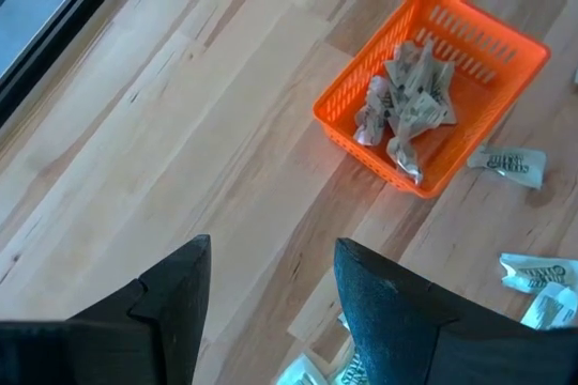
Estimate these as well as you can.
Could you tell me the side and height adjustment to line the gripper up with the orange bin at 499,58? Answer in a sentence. The lateral and vertical move bringing the gripper in line with the orange bin is 20.1 cm to the right and 6.5 cm up.
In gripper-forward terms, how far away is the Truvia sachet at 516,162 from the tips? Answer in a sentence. Looking down the gripper's axis, the fingertips are behind the Truvia sachet at 516,162 by 19.4 cm.
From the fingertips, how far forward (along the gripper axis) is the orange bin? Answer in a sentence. The gripper's remaining advance to be level with the orange bin is 21.4 cm.
